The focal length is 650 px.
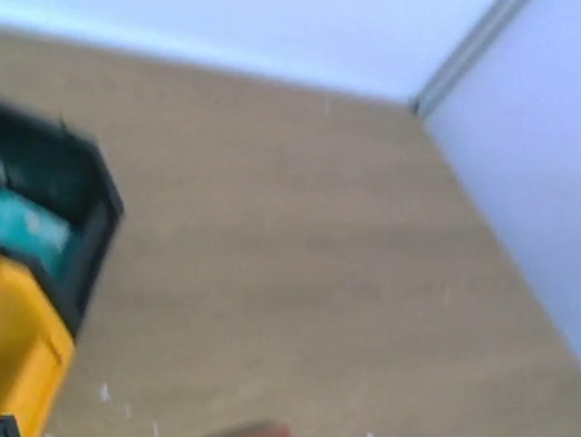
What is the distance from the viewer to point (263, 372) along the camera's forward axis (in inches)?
18.88

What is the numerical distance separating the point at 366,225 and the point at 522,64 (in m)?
0.346

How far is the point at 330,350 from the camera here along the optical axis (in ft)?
1.738

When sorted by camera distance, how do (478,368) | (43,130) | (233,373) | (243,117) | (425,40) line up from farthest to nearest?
1. (425,40)
2. (243,117)
3. (478,368)
4. (233,373)
5. (43,130)

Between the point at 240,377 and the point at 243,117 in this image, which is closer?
the point at 240,377

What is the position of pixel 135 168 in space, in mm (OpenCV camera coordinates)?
(-131, -42, 551)

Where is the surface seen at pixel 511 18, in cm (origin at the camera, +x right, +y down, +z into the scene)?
(29.2, -26.4, 84.4)

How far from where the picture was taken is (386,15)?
790mm

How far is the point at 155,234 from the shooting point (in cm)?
51.4

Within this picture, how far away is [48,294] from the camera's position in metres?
0.357

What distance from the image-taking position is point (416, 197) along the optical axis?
763 mm

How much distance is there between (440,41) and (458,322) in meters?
0.415

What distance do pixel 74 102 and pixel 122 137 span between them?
5.0 centimetres

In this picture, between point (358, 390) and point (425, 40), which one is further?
point (425, 40)

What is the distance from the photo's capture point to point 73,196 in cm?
45.3

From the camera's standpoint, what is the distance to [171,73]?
0.666 meters

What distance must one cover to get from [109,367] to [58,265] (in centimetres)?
7.4

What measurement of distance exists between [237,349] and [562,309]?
479 mm

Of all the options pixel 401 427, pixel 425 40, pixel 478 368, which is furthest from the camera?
pixel 425 40

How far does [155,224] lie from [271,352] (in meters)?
0.138

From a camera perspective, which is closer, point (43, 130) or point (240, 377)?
point (43, 130)

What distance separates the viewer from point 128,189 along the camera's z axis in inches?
20.87

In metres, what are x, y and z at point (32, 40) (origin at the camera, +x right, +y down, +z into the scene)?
(-0.232, -0.160, 0.588)
